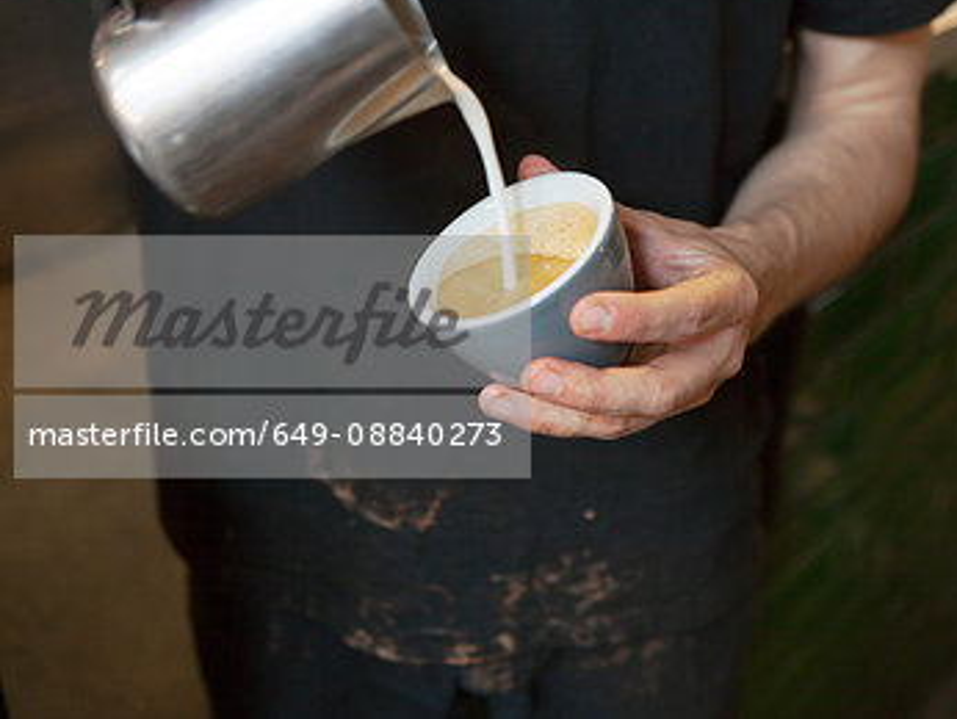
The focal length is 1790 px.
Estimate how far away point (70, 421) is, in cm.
86.2
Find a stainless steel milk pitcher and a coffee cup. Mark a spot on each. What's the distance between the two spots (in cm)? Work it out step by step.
Stainless steel milk pitcher: at (264, 70), depth ≈ 66.3 cm
Coffee cup: at (540, 305), depth ≈ 67.0 cm
Difference across the image ≈ 13.4 cm
Depth difference = 67.0 - 66.3 = 0.7 cm
Straight-line distance = √(difference across the image² + depth difference²) = √(13.4² + 0.7²) = 13.4 cm
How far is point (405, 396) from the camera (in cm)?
84.9
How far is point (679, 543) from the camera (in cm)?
88.5
